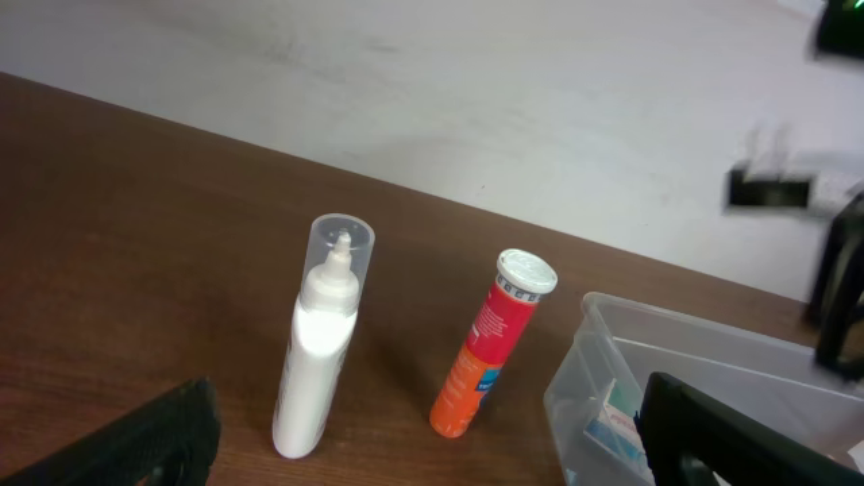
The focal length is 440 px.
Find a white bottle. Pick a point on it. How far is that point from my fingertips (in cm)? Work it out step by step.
Where the fingertips would meet: at (428, 399), depth ≈ 9.5 cm
White bottle: at (343, 235), depth ≈ 20.2 cm
Forward = object depth − fingertip depth = 20.2 − 9.5 = 10.7 cm
Right of the fingertips ≈ -4.0 cm
Down from the fingertips ≈ -3.8 cm
Distance = √(forward² + right² + down²) = √(10.7² + (-4.0)² + (-3.8)²) = 12.0 cm
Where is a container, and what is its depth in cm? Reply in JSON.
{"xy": [637, 339], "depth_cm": 32.7}
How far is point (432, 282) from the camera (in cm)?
44.7
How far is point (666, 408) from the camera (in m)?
0.09
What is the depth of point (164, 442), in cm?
7.6
